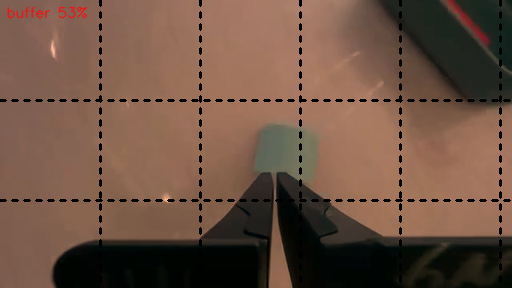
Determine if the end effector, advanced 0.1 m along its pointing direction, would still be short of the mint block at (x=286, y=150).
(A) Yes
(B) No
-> B
